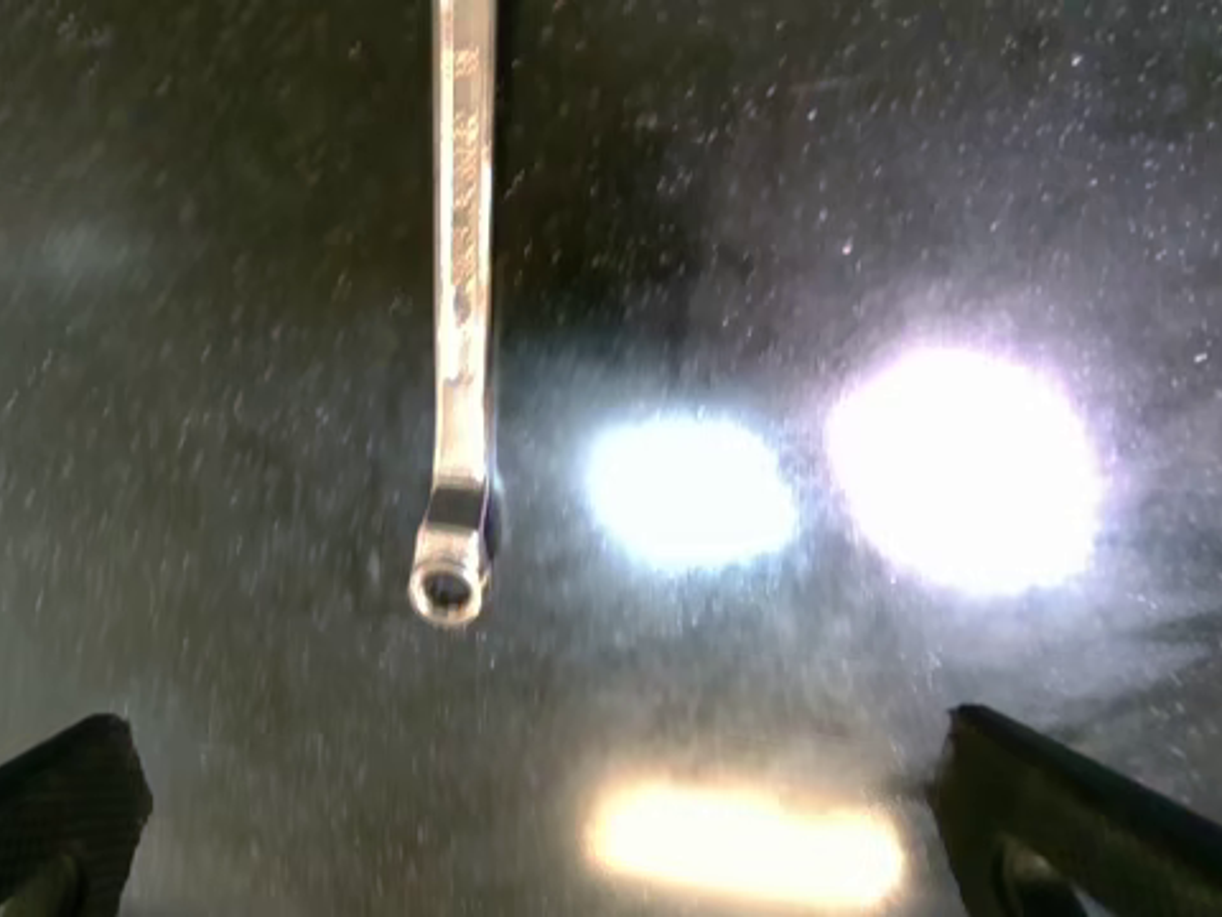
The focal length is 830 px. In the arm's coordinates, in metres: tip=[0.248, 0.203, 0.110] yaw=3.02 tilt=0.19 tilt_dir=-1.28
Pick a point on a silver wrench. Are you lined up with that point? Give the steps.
Silver wrench: pixel (451, 538)
Going straight down, the gripper lands at: (581, 490)
Error right in the image ≈ -0.028 m
Error up in the image ≈ -0.007 m
Image right, in the arm's axes = (cos(yaw), sin(yaw)) = (cos(3.02), sin(3.02)) = (-0.993, 0.121)
Image up, in the arm's axes = (-sin(yaw), cos(yaw)) = (-0.121, -0.993)
Move = error right × image right + error up × image up = -0.028 × (-0.993, 0.121) + (-0.007) × (-0.121, -0.993) = (0.029, 0.004) m
New position = tip + move = (0.248, 0.203) + (0.029, 0.004) = (0.277, 0.207) m
Length of the move = √(0.029² + 0.004²) = 0.029 m
Lined up (within 0.02 m)? 0.029 ≥ 0.02, so no
